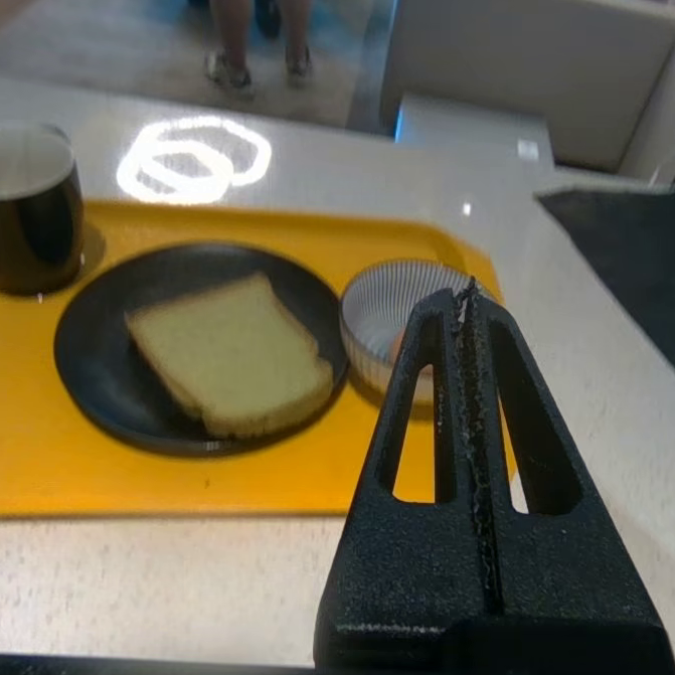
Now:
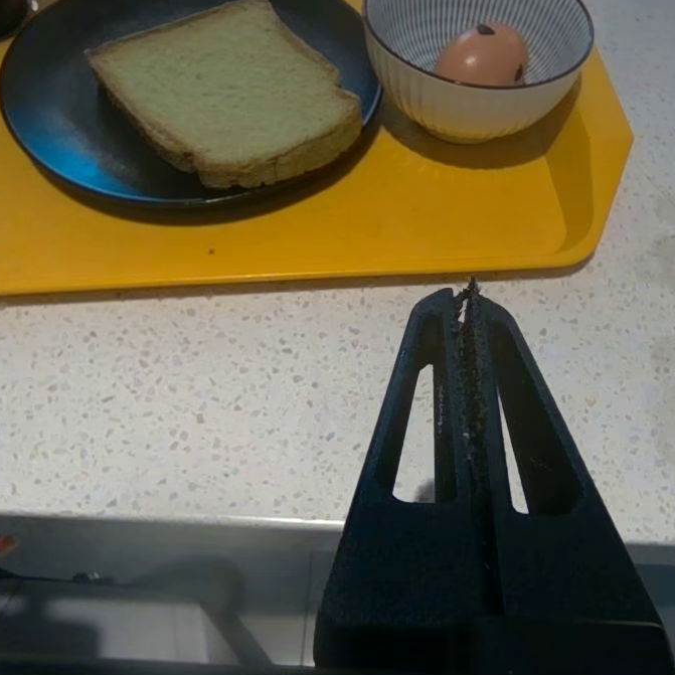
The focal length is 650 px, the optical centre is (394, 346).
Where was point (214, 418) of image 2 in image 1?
[199, 628]
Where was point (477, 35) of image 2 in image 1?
hidden
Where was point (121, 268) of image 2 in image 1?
[134, 494]
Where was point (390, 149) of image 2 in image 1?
[353, 404]
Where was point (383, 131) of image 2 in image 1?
[349, 387]
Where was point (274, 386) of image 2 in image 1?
[248, 602]
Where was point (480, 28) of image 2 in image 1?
hidden
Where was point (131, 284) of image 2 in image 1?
[143, 510]
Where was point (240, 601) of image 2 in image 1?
out of view
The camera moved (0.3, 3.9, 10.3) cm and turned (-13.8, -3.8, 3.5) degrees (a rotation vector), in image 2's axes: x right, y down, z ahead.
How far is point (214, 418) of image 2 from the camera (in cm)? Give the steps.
Match in image 1: (199, 628)
Lens distortion: small
Without the rotation = (199, 628) rotated by (13.8, 3.8, -3.5) degrees = (269, 463)
Shift in x = 269 − 214 = 55 px
Pixels from centre = 269 − 394 = -125 px
Depth = (focal length × move right − pixels from centre × move ahead) ÷ shift = (650 × 0.3 − (-125) × 10.3) ÷ 55 = (195 − (-1287.5)) ÷ 55 = 1482.5 ÷ 55 = 27.0 cm
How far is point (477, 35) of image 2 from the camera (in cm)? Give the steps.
Match in image 1: hidden, so can't triangulate
Estimated depth ≈ 33.0 cm
